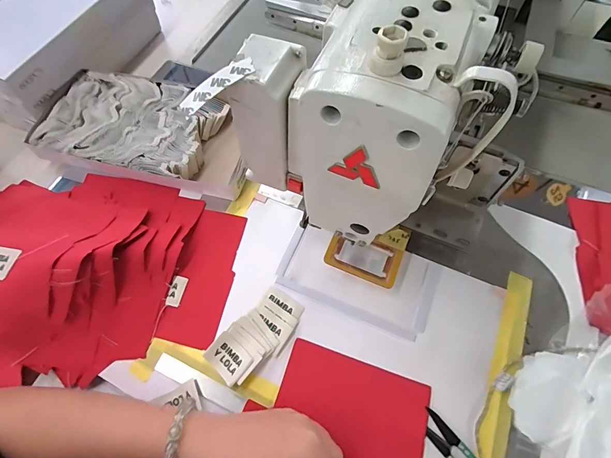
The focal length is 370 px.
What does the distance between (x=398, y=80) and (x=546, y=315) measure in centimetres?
33.6

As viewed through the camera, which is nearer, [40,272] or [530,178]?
[40,272]

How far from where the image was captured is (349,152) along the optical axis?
0.250m

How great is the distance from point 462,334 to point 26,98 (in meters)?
0.636

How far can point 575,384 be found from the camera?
39.2 centimetres

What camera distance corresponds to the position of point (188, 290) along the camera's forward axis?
1.378ft

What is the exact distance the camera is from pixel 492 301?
433 mm

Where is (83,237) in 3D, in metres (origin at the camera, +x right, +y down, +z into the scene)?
(-0.254, 0.009, 0.397)

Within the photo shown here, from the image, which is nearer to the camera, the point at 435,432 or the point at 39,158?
the point at 435,432

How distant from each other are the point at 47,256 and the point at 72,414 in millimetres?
158

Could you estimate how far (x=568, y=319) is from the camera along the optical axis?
0.422 meters

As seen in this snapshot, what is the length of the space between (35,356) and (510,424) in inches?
18.97

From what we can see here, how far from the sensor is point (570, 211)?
48.8 centimetres

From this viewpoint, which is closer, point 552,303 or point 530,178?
point 552,303

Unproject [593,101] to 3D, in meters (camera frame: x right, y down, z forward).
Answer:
(0.390, -0.177, 0.530)

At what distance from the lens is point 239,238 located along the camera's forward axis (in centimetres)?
45.6

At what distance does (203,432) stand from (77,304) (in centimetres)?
19.6

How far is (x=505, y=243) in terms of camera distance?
0.463 metres

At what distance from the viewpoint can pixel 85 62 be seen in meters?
0.538

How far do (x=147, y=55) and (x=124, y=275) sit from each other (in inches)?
18.16

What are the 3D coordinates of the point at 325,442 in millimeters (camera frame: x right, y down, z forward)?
(14, 169, 304)

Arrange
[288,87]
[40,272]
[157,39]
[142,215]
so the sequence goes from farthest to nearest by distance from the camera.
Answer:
[157,39] → [142,215] → [40,272] → [288,87]

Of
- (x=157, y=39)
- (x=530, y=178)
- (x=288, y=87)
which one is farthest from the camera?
(x=157, y=39)
